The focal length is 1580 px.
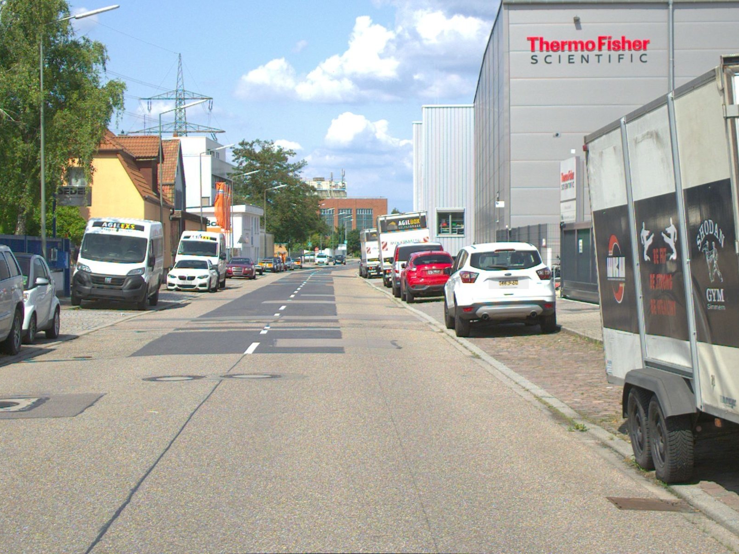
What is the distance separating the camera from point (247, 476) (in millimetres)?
11042

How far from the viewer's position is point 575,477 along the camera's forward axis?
37.7 feet

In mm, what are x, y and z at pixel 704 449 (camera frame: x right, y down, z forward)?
(2222, 1140, 10557)

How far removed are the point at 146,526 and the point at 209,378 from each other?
10.5 meters

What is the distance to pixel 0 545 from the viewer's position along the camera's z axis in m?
8.64

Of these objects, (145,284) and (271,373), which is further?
(145,284)

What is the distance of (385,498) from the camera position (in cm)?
1017

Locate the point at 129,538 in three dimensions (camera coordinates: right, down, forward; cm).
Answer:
(-132, 142, 864)

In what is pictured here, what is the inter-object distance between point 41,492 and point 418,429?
451 cm

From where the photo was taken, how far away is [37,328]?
87.4ft

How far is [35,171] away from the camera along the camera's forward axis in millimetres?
50618

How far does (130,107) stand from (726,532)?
4191 centimetres

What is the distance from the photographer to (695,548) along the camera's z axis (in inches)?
344

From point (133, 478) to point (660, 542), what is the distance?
3870 millimetres

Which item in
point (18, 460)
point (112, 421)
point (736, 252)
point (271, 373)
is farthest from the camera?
point (271, 373)

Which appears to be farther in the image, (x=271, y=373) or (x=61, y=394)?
(x=271, y=373)

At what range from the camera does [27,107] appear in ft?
136

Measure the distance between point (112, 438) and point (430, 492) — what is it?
12.7 feet

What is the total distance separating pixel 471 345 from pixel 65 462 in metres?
16.1

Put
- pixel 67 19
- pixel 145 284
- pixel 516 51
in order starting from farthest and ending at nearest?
pixel 516 51 > pixel 67 19 > pixel 145 284

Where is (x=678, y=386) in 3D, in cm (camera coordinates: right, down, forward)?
(208, 73, 1066)

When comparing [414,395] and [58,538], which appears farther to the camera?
[414,395]

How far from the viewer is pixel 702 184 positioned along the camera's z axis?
10.2m
